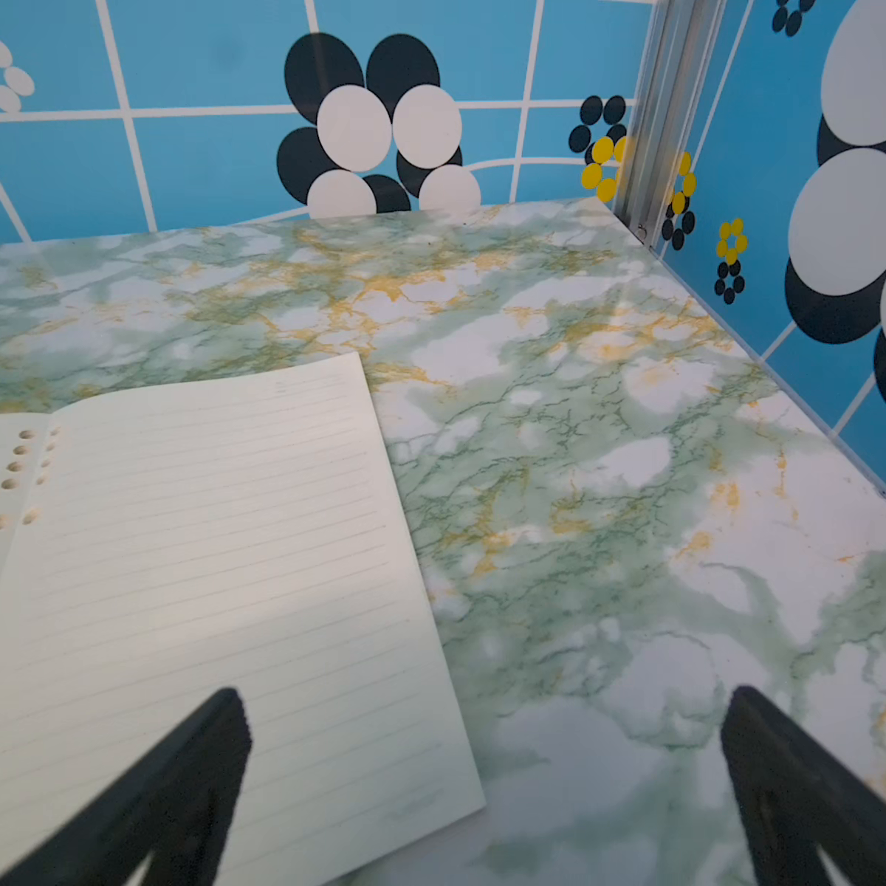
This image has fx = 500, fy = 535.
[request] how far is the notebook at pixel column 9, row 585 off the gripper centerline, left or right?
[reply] left: 17.0 centimeters
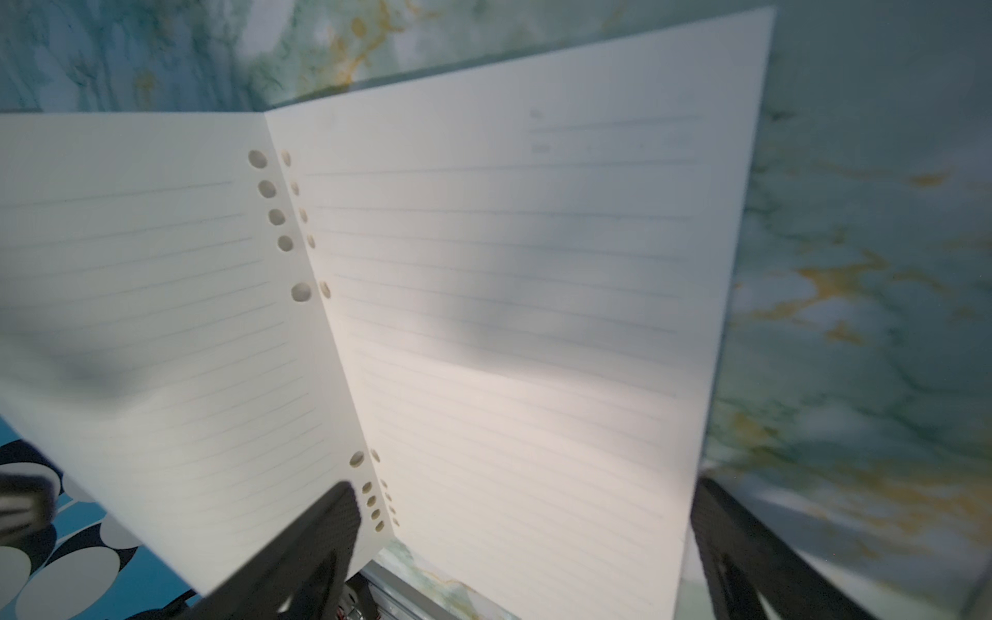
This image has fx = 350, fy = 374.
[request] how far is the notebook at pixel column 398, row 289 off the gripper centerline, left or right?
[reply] left: 4.0 centimeters
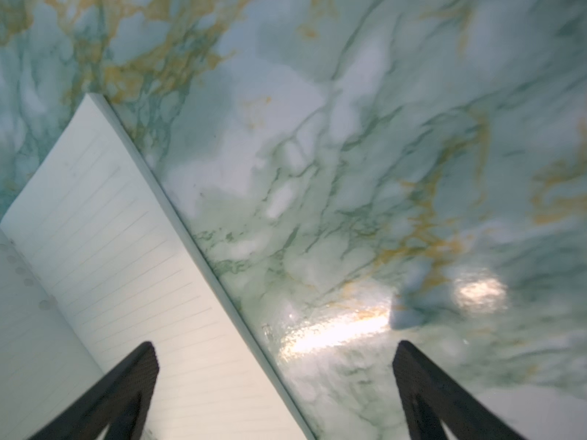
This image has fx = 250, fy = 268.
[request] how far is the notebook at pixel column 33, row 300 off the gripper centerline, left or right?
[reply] left: 16.5 centimeters
